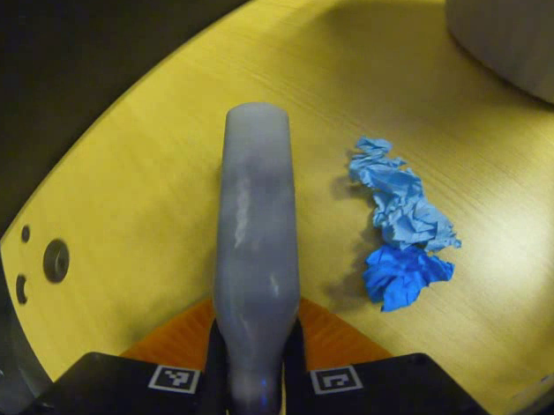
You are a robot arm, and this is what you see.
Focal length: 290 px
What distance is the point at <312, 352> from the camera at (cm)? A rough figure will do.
10cm
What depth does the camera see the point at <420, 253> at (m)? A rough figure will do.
0.12m
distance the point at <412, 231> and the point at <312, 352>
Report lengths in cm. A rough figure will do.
8cm
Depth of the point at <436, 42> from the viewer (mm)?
183mm
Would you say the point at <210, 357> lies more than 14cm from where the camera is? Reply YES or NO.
NO
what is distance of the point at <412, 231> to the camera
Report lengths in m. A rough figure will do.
0.13m
